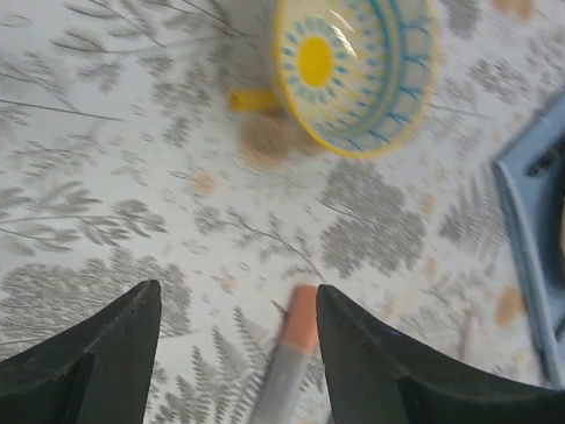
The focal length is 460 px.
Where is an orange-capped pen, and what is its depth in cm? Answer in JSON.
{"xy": [285, 361], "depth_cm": 31.3}
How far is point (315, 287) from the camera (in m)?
0.32
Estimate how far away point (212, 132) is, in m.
0.27
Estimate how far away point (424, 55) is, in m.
0.29
